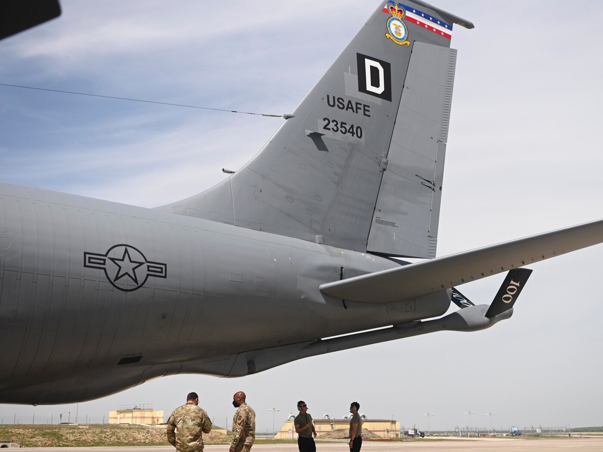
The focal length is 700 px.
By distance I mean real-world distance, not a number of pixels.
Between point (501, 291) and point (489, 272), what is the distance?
2.14m

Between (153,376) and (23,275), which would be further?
(153,376)

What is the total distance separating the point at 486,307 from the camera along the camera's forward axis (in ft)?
47.2

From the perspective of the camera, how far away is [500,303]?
14245 millimetres

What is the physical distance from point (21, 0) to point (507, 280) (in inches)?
522

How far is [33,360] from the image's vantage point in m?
10.5

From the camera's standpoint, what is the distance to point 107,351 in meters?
11.2

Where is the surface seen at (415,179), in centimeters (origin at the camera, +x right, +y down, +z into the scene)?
(262, -107, 1589)

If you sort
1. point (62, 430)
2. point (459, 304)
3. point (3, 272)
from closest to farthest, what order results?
point (3, 272)
point (459, 304)
point (62, 430)

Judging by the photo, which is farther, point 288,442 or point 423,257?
point 288,442

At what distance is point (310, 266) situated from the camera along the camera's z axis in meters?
13.3

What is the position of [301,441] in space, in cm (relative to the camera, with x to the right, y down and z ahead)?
(0, 444, 1434)

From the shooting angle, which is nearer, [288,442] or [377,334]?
[377,334]

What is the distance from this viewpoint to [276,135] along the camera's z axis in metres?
14.5

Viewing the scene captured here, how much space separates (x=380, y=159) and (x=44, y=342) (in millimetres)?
8189

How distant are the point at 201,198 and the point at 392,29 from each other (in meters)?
6.15

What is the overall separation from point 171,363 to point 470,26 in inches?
418

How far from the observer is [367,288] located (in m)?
13.0

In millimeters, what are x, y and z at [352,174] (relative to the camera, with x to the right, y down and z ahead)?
(1105, -1110, 15068)

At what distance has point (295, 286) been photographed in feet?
42.3

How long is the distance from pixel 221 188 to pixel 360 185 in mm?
3200

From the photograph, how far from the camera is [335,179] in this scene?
48.7 feet

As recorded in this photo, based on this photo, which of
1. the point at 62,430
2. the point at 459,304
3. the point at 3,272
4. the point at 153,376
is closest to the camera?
the point at 3,272
